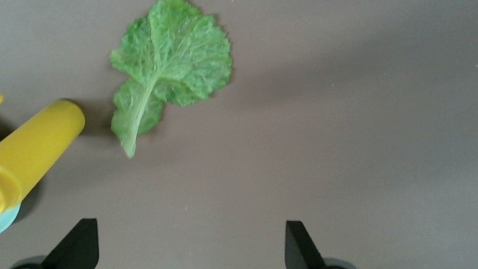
1. In standard image coordinates, where y grows downward, which of the green lettuce leaf at pixel (172,64) or the yellow squeeze bottle at pixel (19,159) has the larger y value?
The yellow squeeze bottle
2. If the arm adds an item to the left end of the row formed by the yellow squeeze bottle at pixel (19,159) and the green lettuce leaf at pixel (172,64), which one does it go next to, the green lettuce leaf at pixel (172,64) or the yellow squeeze bottle at pixel (19,159)?
The yellow squeeze bottle
3. If you index the photo as a matrix with rows counted from the top, does the yellow squeeze bottle at pixel (19,159) sit in an earlier row than the green lettuce leaf at pixel (172,64)?
No
4. If the yellow squeeze bottle at pixel (19,159) were mistakenly moved to exactly where the green lettuce leaf at pixel (172,64) is, would it shift to the left or right?
Right
